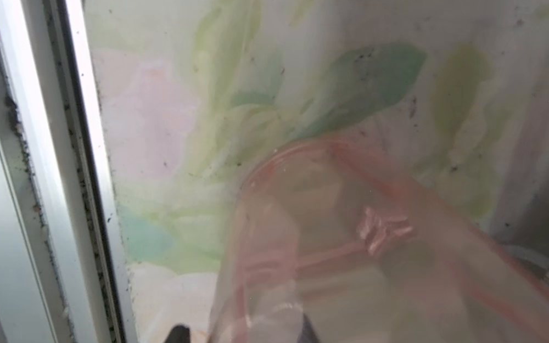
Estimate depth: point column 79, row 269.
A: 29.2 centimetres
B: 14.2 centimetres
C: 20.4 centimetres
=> B
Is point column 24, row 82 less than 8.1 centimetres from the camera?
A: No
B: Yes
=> A
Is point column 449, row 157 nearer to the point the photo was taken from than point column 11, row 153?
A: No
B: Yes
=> A
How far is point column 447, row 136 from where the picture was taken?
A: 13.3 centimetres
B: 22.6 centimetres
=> A
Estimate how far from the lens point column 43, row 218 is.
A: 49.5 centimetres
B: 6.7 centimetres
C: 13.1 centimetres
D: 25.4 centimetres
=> C
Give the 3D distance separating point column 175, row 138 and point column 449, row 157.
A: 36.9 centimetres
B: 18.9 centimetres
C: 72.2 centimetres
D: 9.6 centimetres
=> D
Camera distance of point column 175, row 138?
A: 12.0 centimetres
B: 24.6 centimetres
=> A
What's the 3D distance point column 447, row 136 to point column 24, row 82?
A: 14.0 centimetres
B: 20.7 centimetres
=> A
